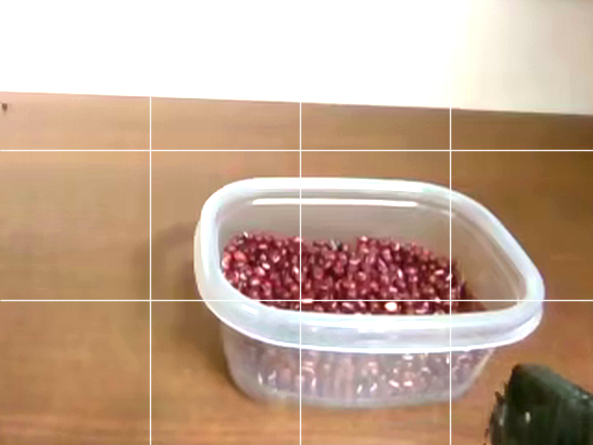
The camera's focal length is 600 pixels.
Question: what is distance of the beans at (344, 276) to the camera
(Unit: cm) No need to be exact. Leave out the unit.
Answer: 31

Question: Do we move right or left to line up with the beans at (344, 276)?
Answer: right

